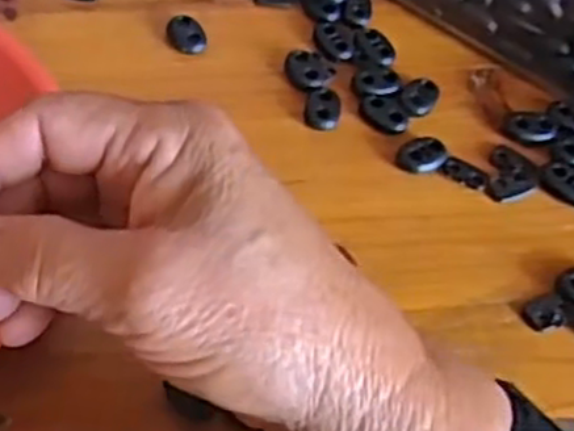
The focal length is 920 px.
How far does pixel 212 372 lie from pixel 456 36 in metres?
0.28

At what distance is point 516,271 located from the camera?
0.40 metres

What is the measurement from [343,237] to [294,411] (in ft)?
0.53

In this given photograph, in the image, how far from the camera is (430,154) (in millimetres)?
415

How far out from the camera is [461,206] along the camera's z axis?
0.41 metres

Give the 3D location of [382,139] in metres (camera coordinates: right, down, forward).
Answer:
(0.039, -0.033, 0.422)

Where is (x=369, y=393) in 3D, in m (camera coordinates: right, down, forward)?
(0.018, 0.043, 0.237)

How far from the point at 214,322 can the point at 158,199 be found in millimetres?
36

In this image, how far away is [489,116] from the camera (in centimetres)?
44.6

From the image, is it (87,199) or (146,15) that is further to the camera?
(146,15)

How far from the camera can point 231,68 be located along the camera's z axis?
42.4 centimetres

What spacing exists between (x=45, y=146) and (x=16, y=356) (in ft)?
0.39

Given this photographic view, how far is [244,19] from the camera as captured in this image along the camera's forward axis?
0.44m

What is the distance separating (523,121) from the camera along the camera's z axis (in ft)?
1.43

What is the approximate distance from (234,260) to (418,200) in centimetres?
19.1

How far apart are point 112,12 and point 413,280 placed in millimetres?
179

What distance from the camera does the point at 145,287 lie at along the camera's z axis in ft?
0.72

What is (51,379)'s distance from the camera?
1.085ft

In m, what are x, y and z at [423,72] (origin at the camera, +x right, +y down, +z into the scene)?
(0.059, -0.066, 0.445)
